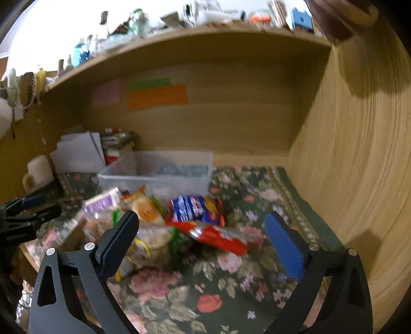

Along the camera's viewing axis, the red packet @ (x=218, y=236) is 15.1 cm out.
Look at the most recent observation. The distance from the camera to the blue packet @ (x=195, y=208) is 25.1 cm.
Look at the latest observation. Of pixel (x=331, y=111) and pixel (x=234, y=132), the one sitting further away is pixel (x=234, y=132).
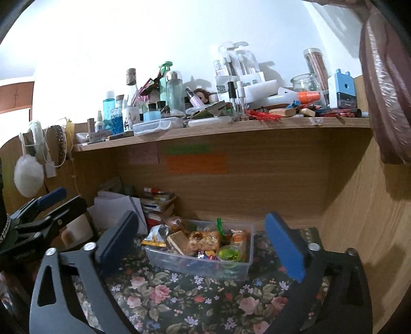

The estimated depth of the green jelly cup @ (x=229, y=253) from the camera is 30.8 cm.
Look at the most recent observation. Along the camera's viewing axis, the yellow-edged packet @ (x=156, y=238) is 35.2 cm out.
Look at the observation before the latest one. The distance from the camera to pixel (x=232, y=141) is 46.4 cm.
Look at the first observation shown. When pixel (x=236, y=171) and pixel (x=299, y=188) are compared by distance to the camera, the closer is pixel (x=299, y=188).
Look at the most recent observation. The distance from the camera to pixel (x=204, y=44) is 38.2 cm.
